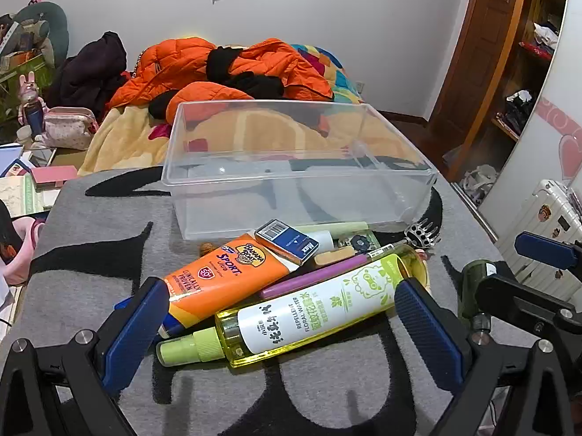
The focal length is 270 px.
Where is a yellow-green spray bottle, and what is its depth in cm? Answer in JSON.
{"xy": [304, 310], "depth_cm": 17.3}
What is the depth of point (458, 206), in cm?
33.3
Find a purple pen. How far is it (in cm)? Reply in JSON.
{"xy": [313, 275], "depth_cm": 20.3}
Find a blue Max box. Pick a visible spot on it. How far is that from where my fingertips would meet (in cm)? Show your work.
Where the fingertips would meet: at (281, 273), depth ≈ 13.1 cm
Blue Max box: at (289, 242), depth ≈ 21.8 cm
Ahead = object depth - fingertip depth = 21.8 - 13.1 = 8.7 cm
Right of the fingertips ≈ 0.6 cm
Down from the fingertips ≈ -0.3 cm
Distance = sqrt(ahead^2 + right^2 + down^2) = sqrt(8.7^2 + 0.6^2 + (-0.3)^2) = 8.7 cm
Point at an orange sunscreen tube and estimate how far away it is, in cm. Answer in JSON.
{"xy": [216, 279], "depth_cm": 18.2}
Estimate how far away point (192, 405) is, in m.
0.134
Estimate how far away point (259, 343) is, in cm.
15.7
